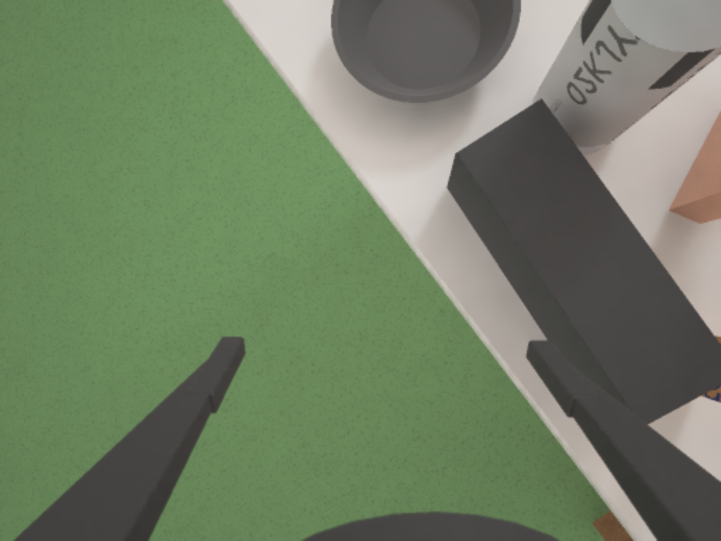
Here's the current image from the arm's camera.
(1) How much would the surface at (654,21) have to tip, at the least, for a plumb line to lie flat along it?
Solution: about 0°
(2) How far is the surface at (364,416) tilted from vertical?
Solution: about 90°
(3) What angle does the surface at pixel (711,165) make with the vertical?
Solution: about 0°
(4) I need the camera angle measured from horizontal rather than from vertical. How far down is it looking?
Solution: about 81°
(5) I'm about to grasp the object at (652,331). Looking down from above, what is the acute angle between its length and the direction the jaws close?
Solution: about 58°
